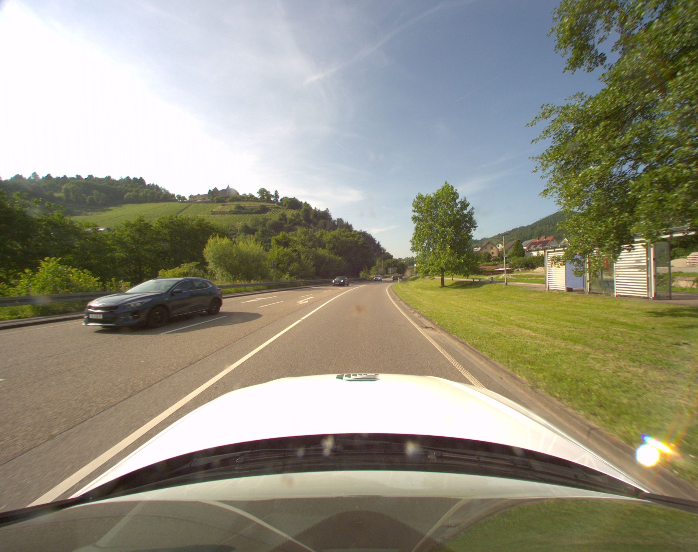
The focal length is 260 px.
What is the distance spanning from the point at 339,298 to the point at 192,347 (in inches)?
489

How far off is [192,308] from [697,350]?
42.6 ft

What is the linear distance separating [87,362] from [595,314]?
14.2 metres

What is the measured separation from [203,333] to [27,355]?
296cm

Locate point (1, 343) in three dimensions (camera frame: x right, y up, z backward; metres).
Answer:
(-8.01, -1.54, -5.94)

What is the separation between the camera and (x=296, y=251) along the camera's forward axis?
48.7 metres

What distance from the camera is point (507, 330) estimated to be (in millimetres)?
6784

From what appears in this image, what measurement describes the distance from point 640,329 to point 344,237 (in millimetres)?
63715

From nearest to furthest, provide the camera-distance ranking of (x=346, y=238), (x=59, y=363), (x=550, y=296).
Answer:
(x=59, y=363), (x=550, y=296), (x=346, y=238)

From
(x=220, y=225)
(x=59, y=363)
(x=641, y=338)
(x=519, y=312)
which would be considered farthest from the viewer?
(x=220, y=225)

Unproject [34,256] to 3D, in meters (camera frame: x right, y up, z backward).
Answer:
(-29.20, 1.63, -23.85)

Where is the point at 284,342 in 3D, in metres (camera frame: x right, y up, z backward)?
(-1.59, -1.54, -6.00)

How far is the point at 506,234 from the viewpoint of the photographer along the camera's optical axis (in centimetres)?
2327

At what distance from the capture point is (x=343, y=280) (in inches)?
1484

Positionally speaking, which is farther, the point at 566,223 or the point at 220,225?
the point at 220,225

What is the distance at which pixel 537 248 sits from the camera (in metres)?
17.4

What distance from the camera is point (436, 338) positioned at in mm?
6186

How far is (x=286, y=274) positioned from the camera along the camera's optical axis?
3470cm

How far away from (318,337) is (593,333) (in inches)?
276

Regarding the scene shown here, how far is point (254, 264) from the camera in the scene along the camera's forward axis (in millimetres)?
33383

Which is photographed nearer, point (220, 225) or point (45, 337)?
point (45, 337)

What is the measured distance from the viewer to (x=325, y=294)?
21.6m
